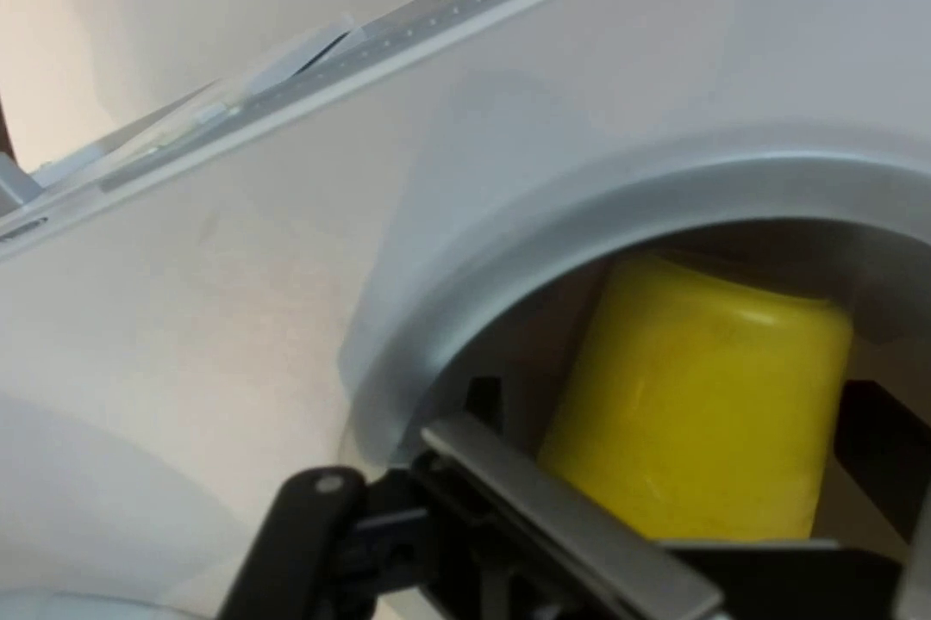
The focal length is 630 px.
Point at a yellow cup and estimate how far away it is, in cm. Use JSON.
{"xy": [705, 388], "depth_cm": 12.7}
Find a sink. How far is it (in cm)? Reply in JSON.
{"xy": [774, 184], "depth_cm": 9.9}
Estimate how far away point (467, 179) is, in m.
0.097
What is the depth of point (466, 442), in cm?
11.2
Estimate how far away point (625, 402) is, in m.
0.133
